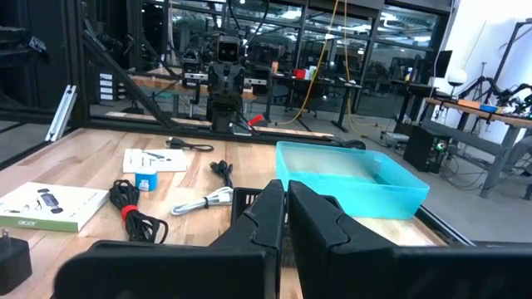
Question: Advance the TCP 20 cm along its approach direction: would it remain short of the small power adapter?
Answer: nope

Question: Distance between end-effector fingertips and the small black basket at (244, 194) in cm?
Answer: 29.5 cm

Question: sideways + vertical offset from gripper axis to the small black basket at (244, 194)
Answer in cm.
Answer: left by 4.1 cm, down by 14.6 cm

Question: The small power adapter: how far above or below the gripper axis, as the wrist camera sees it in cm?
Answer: down by 13.5 cm

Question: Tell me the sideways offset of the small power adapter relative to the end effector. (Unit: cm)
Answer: left by 24.7 cm

